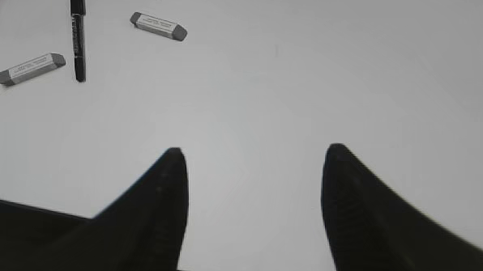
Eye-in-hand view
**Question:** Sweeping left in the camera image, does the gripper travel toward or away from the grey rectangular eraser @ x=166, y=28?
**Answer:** toward

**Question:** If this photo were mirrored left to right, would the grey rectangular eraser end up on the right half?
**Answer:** yes

